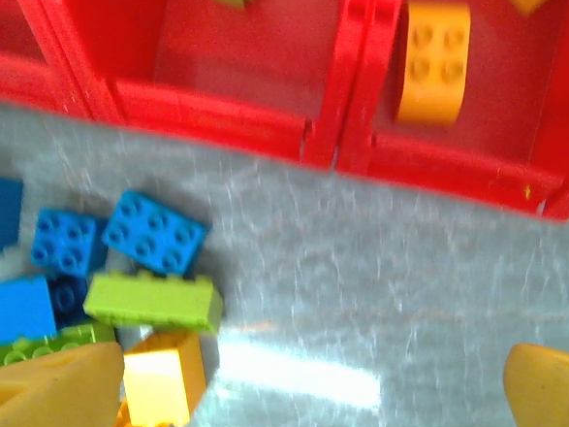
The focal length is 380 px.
### Would the right arm have the shorter reach to the lime green brick at column 121, row 300, if arms stood at the photo's left and right edges? Format: JSON
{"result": "no"}

### Within the frame, could more equal-width items be lined up side by side to the left of the lime green brick at column 121, row 300 than to its right? Format: JSON
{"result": "no"}

### If I tell a helper to swap the orange-yellow brick at column 438, row 27 with the blue brick at column 147, row 231, in which direction would they carry the orange-yellow brick at column 438, row 27 across the image, left or right? Format: JSON
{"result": "left"}

### If you widened the canvas to add room next to the orange-yellow brick at column 438, row 27 on the side away from the blue brick at column 147, row 231, which edge would you extend, left or right? Format: JSON
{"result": "right"}

